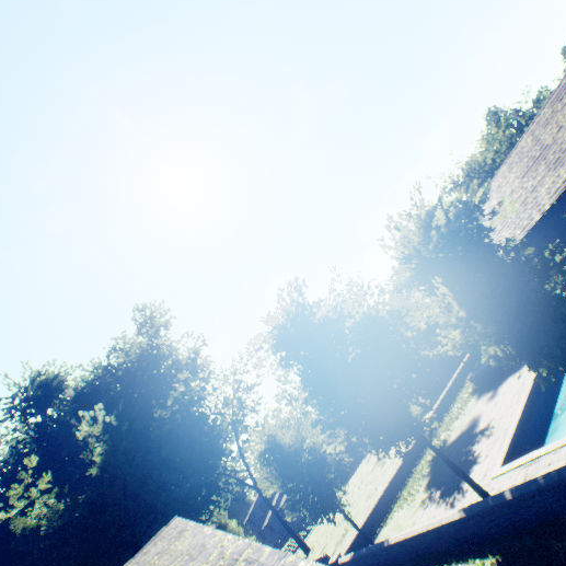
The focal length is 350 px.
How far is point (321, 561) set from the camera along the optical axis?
1918 centimetres

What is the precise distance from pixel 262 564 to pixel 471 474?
13.0m

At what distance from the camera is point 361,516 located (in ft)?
79.0

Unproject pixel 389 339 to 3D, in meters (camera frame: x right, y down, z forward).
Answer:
(3.49, 1.83, 11.20)

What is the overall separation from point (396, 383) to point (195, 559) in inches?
313

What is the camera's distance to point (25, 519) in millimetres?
22805

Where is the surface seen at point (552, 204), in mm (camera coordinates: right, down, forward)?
(16953, -4960, 20602)

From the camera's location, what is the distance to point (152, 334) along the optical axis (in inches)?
1876

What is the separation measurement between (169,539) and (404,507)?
15.1 m

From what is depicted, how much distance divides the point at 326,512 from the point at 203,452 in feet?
72.7

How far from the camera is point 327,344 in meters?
11.9

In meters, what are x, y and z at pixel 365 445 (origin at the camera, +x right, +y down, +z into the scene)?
(2.55, 4.92, 10.66)

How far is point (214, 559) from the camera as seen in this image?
3.81 metres

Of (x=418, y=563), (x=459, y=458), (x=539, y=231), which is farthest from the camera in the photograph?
(x=539, y=231)

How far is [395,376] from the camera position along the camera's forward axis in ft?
34.5

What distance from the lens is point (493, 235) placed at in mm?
25669

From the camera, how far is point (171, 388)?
40.6 meters

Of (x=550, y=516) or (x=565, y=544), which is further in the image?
(x=550, y=516)

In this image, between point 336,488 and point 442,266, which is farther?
point 336,488

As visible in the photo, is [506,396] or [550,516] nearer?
[550,516]

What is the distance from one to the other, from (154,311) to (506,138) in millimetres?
60782

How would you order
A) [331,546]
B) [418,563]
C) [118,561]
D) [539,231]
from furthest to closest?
[118,561], [331,546], [539,231], [418,563]

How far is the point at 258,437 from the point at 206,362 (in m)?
25.0
